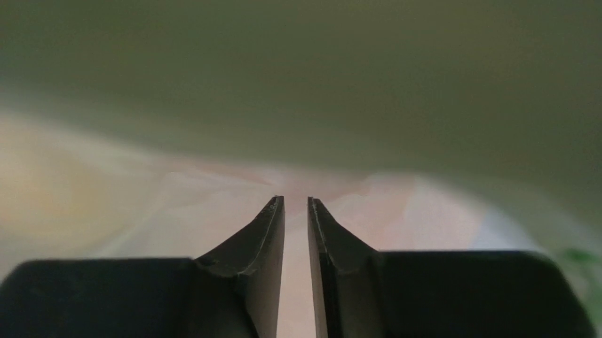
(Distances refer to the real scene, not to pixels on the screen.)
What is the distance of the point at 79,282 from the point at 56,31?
0.692 ft

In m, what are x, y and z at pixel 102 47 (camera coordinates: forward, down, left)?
(0.193, -0.077, 0.125)

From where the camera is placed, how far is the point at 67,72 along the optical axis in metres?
0.192

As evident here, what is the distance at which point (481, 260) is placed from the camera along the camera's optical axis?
0.132ft

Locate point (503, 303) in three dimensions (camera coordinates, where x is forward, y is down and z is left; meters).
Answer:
(0.037, 0.017, -0.026)

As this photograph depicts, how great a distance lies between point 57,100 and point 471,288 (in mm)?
246

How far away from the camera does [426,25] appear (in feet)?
0.717

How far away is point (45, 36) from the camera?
18.2cm

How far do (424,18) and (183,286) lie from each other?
0.789ft

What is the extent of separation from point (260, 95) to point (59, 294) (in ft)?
0.691

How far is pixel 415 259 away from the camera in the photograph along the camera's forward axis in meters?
0.040

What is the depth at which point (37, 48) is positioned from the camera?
18.3 centimetres

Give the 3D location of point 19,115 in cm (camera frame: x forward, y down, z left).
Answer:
(19.4, -3.4, 17.9)

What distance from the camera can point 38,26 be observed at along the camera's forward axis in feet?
0.588

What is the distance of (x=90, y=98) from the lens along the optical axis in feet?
0.663

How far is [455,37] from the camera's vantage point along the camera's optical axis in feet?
0.735

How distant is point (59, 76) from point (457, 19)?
273 millimetres
